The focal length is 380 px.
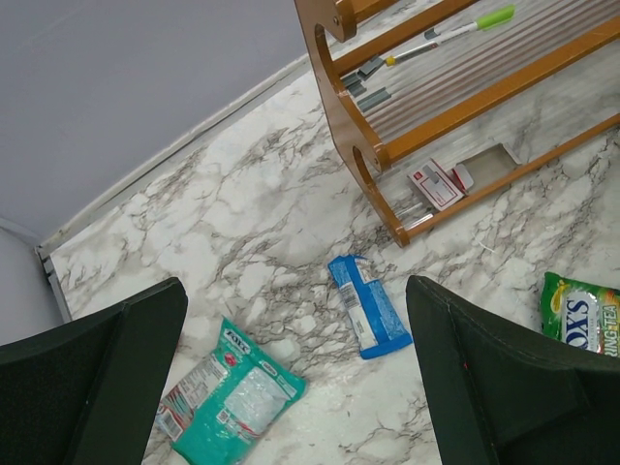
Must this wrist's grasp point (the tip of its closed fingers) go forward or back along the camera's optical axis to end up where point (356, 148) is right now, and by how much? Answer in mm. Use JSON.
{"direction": "forward", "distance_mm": 303}

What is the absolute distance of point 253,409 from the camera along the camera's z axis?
17.16 inches

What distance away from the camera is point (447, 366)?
10.7 cm

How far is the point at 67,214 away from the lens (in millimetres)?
639

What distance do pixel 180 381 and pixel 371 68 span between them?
0.433 m

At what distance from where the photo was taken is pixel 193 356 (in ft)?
1.663

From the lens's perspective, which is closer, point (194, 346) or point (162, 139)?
point (194, 346)

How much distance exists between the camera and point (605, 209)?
45.9cm

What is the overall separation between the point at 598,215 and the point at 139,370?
0.534m

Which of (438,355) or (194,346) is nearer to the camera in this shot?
(438,355)

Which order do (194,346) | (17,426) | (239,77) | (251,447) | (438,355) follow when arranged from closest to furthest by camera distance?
(17,426) < (438,355) < (251,447) < (194,346) < (239,77)

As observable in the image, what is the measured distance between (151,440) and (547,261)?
542 mm

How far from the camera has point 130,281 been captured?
0.567 m

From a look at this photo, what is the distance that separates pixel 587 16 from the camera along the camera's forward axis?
53.8 centimetres

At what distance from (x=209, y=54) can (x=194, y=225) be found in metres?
0.257

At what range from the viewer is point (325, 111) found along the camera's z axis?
473 mm

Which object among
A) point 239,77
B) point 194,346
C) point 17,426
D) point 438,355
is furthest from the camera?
point 239,77

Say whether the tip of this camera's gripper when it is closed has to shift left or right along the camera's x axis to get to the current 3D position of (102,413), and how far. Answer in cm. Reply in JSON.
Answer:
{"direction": "left", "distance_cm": 4.3}

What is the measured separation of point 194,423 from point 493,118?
556mm

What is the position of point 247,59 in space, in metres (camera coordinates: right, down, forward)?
(-0.106, -0.286, 0.606)

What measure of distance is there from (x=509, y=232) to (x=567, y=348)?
17.35 inches

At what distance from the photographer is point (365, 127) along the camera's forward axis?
0.366 meters

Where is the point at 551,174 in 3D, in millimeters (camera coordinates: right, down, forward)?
(309, -81, 488)

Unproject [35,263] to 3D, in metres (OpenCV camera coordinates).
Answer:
(-0.463, 0.042, 0.626)

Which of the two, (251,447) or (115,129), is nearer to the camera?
(251,447)

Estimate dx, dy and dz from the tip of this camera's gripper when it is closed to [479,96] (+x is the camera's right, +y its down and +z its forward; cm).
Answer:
(16.9, -15.6, 21.8)

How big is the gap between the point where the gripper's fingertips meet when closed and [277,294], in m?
0.369
